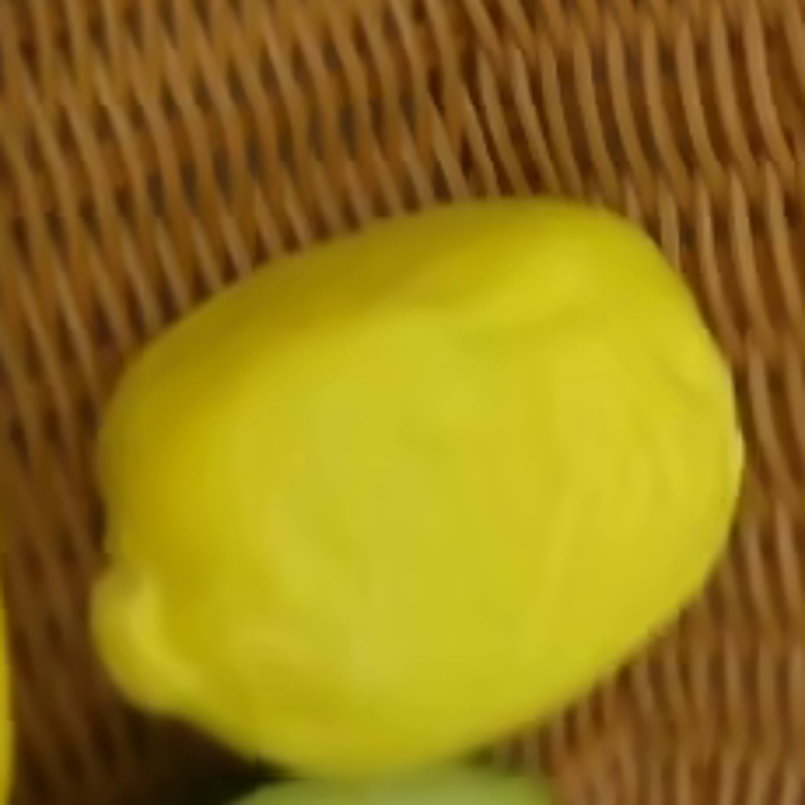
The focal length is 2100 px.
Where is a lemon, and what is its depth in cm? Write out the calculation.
Pixel: (418, 474)
Opposite edges: (94, 603), (729, 381)
Size in pixels = sqrt((729 - 94)**2 + (603 - 381)**2) = 673 px
Physical size ~ 7.5 cm
Distance from the camera = focal length * physical size / size in pixels = 2100 * 7.5 / 673 = 23.4 cm
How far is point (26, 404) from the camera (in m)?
0.259
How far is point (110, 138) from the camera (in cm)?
26.5
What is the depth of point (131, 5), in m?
0.265
